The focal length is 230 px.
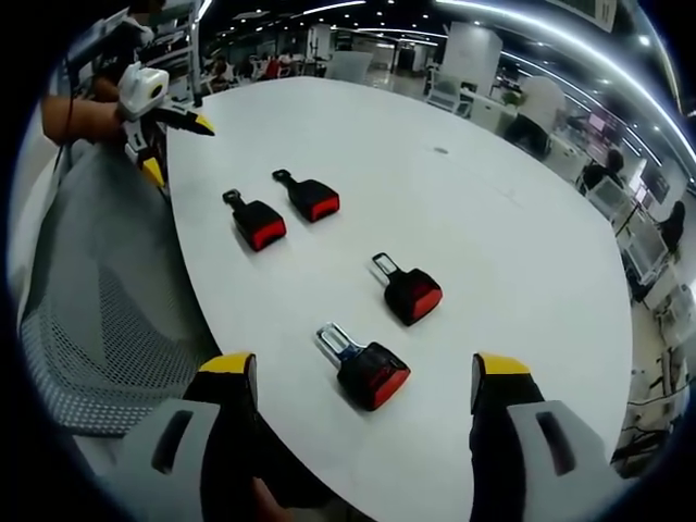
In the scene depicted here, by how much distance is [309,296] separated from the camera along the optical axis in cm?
24.1

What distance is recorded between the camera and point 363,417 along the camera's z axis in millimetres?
167

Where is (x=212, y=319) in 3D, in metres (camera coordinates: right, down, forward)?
(-0.151, 0.062, 0.208)

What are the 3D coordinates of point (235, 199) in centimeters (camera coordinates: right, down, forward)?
(-19.1, -9.9, 32.7)

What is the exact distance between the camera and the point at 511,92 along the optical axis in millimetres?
1733

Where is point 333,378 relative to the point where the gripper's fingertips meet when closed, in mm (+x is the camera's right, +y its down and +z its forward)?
(-23, 44, 62)

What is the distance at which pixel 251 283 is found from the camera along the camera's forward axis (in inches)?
9.55

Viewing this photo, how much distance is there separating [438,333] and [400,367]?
7.3 cm

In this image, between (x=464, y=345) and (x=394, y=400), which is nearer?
(x=394, y=400)

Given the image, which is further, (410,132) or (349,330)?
(410,132)

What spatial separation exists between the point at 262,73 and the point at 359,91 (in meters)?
3.97

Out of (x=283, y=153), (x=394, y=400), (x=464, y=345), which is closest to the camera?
(x=394, y=400)

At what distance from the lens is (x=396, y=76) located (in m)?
3.21

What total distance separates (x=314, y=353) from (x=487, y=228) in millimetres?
340

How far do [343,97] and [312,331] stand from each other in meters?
1.09

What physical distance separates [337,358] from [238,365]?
139mm

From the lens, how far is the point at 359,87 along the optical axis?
1.15m

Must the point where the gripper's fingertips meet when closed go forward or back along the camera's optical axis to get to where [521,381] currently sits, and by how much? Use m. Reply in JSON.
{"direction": "back", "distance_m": 0.069}

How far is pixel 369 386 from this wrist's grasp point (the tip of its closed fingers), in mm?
54

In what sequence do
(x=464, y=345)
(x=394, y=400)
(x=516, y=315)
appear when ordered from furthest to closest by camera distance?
(x=516, y=315) → (x=464, y=345) → (x=394, y=400)

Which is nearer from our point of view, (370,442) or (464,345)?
(370,442)

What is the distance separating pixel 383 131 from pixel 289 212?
46.1 centimetres

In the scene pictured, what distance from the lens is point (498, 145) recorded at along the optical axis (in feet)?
2.52

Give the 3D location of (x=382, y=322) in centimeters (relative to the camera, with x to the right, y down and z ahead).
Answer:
(2.8, 6.3, 22.9)

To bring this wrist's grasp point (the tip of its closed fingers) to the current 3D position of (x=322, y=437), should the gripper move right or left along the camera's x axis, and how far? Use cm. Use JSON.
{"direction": "left", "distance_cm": 3.1}

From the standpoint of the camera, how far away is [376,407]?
0.17 metres

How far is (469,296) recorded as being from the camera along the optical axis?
0.26 meters
